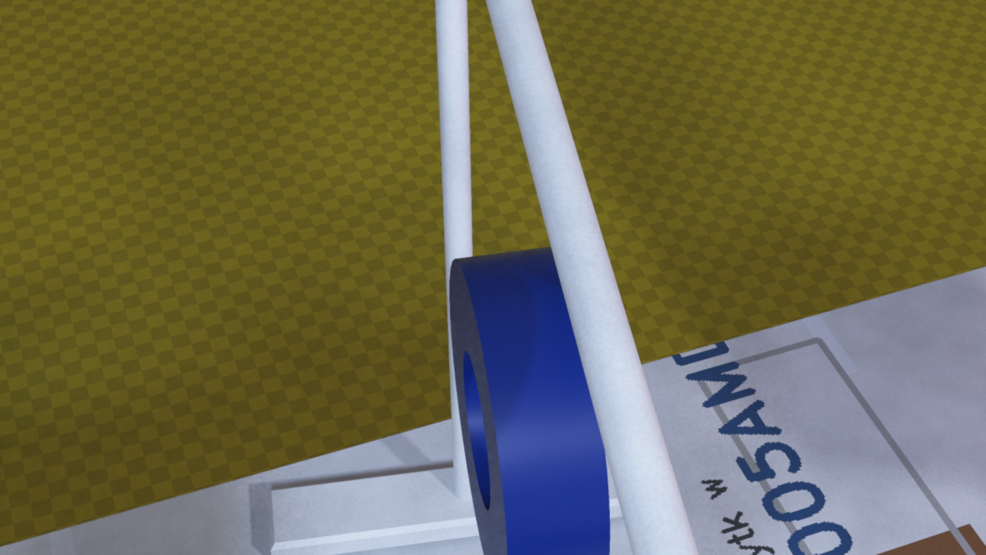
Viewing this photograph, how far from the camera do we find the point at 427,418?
161.5 centimetres

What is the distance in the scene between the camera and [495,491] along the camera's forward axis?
0.916ft

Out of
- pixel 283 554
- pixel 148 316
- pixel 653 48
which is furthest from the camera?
pixel 653 48

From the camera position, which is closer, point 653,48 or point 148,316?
point 148,316

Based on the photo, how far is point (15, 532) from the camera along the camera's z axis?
151.2 centimetres

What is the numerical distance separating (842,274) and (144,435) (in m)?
0.812

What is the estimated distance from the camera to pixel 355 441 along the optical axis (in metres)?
1.592

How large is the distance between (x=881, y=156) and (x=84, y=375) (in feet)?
3.308

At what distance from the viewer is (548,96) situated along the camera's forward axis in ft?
0.959

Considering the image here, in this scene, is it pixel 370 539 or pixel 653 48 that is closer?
pixel 370 539

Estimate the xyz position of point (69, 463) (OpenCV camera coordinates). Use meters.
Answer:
(-0.441, 0.193, 1.574)

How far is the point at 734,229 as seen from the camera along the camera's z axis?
1821mm

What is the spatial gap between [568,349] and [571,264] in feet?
0.062

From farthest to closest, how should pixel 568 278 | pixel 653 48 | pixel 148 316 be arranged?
1. pixel 653 48
2. pixel 148 316
3. pixel 568 278

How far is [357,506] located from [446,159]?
0.184 metres

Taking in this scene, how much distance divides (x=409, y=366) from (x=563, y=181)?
4.598 feet

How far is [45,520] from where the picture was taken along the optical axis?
1.522 meters

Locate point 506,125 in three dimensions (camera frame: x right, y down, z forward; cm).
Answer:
(1.7, -19.8, 196.5)

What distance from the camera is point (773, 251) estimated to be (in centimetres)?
179.3

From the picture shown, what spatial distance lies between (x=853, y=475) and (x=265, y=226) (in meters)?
1.278

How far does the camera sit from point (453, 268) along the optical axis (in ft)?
0.995

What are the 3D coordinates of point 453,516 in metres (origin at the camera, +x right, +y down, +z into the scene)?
(-0.016, 0.096, 0.605)
